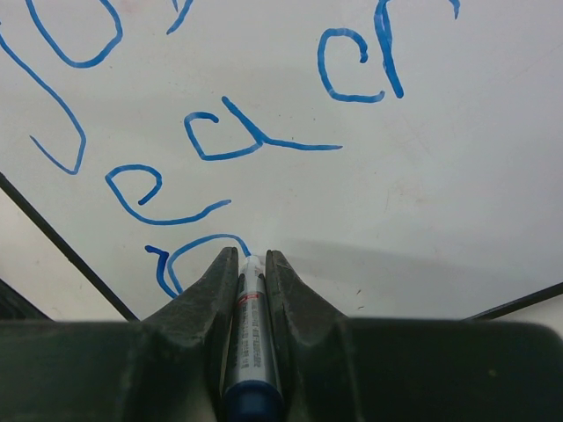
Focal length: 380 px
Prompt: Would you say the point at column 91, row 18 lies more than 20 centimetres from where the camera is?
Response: No

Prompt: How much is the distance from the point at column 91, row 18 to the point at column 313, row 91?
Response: About 9.0 centimetres.

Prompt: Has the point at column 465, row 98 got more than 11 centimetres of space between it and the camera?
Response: Yes

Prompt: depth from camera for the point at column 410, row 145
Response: I'd estimate 15.8 centimetres.

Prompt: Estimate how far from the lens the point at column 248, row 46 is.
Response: I'd estimate 14.4 centimetres.

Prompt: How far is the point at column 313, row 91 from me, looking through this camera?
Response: Somewhere near 15.0 centimetres.

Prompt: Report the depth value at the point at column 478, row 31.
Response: It's 13.9 centimetres away.

